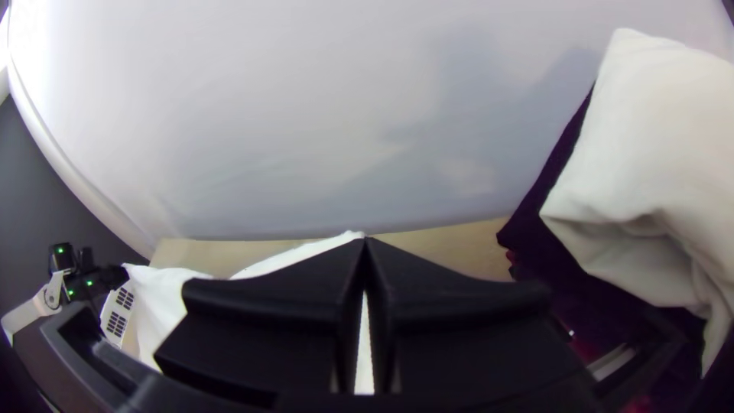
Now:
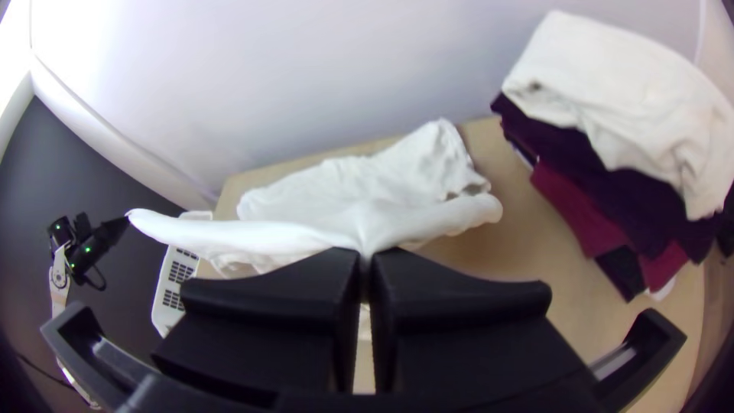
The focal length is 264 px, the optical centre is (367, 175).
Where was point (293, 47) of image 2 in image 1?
[197, 96]
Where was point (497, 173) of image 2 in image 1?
hidden
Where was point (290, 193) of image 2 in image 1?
hidden
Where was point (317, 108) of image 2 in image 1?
[238, 182]
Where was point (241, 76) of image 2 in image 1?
[153, 129]
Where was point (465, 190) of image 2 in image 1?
hidden
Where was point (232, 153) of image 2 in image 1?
[165, 213]
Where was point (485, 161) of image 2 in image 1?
hidden
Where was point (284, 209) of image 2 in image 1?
hidden
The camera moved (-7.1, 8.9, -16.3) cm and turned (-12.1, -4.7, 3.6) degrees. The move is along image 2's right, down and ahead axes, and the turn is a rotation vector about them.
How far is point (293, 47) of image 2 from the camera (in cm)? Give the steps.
Same point in image 1: (197, 96)
Lens distortion: too large to triangulate
Depth by eye ≈ 43.8 cm
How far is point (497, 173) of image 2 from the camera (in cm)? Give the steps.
Same point in image 1: hidden, so can't triangulate
Depth by eye ≈ 37.7 cm
